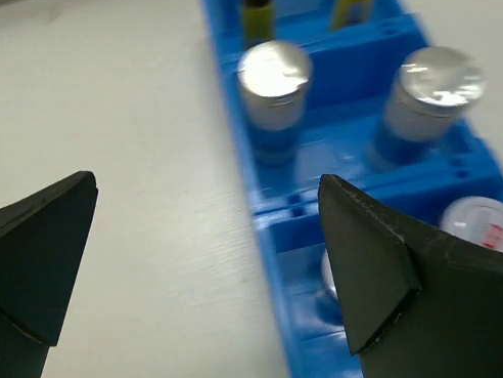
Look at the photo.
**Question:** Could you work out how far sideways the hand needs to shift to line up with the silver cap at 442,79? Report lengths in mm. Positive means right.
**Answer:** 175

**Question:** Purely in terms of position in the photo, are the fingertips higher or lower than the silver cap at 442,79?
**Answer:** lower

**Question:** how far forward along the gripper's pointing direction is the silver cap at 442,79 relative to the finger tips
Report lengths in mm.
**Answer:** 146

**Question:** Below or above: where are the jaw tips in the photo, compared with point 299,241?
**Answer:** above

